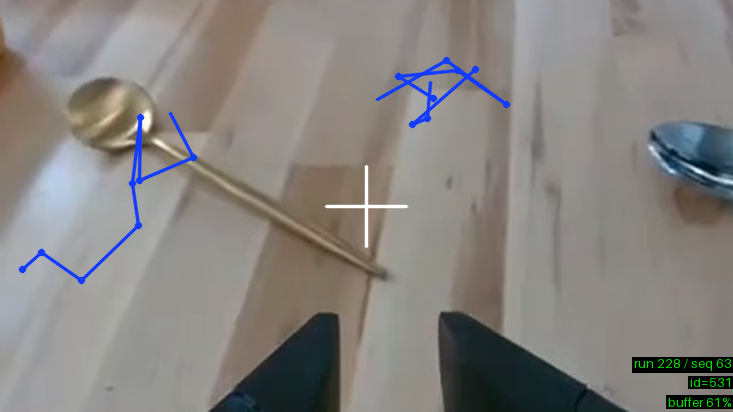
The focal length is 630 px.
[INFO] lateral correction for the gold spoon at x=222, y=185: Left
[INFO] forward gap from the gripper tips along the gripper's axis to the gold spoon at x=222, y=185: 0.16m
